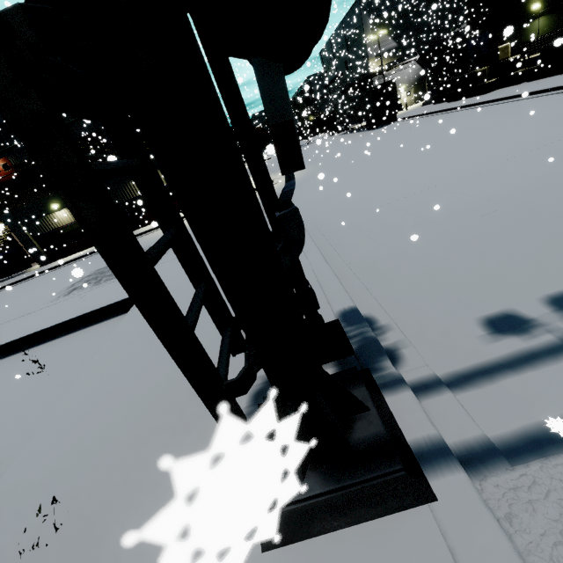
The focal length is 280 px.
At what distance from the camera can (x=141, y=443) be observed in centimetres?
346

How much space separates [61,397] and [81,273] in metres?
4.44

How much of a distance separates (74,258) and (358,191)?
22.4m

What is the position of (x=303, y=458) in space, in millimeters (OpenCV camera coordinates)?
(178, 1409, 2238)

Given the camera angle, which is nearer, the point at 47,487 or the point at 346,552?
the point at 346,552

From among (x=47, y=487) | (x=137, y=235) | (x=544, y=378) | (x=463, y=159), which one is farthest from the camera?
(x=137, y=235)

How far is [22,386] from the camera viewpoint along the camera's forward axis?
23.2ft

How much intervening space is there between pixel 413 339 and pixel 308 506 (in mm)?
2458

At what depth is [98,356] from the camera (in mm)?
5949

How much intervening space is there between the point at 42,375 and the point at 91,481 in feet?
18.4

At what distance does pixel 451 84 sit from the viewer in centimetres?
2722

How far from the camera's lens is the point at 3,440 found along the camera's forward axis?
5352 millimetres

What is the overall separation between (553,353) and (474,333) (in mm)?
720

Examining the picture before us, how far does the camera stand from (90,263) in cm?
1877

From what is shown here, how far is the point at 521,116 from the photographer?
12.8 m

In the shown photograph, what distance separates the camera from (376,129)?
102 ft

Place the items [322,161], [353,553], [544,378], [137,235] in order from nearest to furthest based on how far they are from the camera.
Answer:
[353,553], [544,378], [137,235], [322,161]

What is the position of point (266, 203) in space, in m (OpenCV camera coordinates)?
(-0.16, -0.80, 2.91)

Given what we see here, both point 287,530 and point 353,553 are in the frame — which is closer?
point 353,553

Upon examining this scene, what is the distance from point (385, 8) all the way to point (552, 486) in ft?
182

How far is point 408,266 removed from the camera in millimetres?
5312

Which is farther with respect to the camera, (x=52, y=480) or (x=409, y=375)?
(x=52, y=480)

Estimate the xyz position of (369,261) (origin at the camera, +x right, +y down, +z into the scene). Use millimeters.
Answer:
(1892, -424, 6023)
